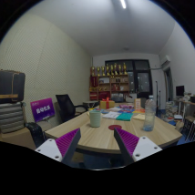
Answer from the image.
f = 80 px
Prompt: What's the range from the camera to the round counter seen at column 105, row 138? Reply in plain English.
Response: The depth is 38.1cm.

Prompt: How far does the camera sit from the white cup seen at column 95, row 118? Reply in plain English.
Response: Close to 51.1cm.

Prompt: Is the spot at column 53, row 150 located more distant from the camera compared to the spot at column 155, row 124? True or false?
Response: False.

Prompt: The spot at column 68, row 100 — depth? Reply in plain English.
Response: Close to 192.3cm.

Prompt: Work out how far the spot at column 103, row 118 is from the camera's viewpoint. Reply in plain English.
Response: It's roughly 74.4cm from the lens.

